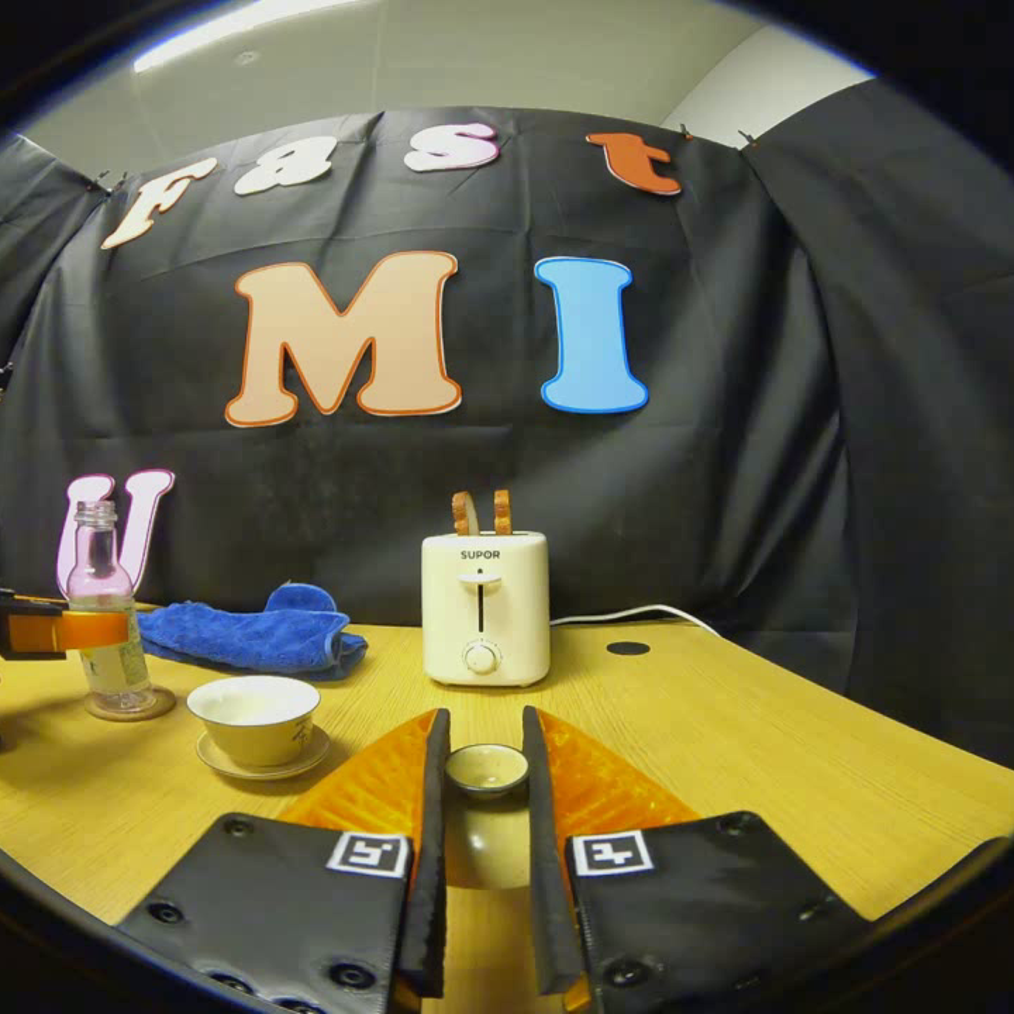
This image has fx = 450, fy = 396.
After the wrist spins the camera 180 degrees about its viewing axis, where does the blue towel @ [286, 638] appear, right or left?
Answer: right
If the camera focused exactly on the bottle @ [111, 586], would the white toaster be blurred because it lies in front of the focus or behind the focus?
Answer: behind the focus
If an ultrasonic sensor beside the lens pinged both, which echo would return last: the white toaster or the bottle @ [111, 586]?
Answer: the white toaster
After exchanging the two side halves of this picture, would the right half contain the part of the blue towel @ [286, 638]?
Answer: yes
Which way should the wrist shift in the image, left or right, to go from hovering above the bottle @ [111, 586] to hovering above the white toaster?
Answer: right
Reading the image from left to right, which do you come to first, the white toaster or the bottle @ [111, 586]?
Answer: the bottle
